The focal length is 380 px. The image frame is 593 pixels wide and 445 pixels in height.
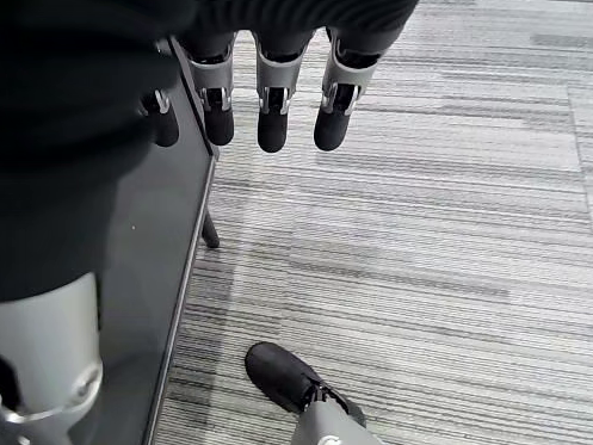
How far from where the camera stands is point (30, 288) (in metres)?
0.063

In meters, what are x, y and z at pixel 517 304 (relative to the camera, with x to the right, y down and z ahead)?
(0.328, 0.125, 0.619)

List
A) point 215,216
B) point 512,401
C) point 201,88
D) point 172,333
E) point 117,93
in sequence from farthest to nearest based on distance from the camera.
point 215,216 > point 512,401 > point 172,333 > point 201,88 > point 117,93

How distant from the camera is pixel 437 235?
66.1 centimetres

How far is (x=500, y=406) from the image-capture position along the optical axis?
56.4cm

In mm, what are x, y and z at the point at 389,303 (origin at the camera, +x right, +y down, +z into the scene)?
(143, 128, 614)

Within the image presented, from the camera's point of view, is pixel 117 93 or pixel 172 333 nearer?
pixel 117 93

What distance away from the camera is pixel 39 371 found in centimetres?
7.4

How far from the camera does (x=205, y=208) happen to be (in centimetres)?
41.3

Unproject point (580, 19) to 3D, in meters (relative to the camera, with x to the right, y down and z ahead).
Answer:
(0.569, -0.410, 0.848)

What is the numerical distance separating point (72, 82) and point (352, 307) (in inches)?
23.35

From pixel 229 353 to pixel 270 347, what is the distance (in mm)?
67

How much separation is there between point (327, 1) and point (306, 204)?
610 millimetres

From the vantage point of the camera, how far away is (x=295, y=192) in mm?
692

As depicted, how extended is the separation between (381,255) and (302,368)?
0.741ft

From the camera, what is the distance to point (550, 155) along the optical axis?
2.368 feet

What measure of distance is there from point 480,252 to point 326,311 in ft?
0.872

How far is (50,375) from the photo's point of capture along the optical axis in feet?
0.252

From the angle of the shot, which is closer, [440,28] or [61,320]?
[61,320]

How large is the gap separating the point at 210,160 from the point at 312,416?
11.19 inches

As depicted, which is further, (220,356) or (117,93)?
(220,356)

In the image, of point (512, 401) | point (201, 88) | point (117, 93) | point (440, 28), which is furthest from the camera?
point (440, 28)

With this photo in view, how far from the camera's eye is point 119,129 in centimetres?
6.2
